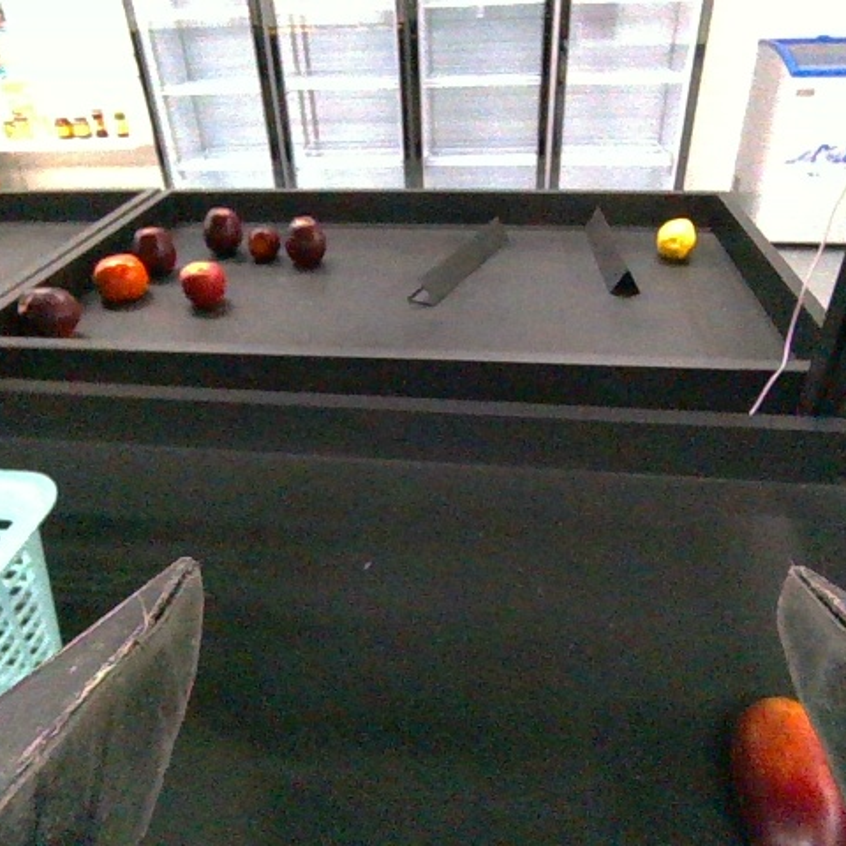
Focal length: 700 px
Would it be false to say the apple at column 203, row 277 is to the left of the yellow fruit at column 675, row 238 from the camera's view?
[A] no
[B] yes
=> [A] no
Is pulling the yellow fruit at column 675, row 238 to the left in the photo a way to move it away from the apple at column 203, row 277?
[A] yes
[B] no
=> [B] no
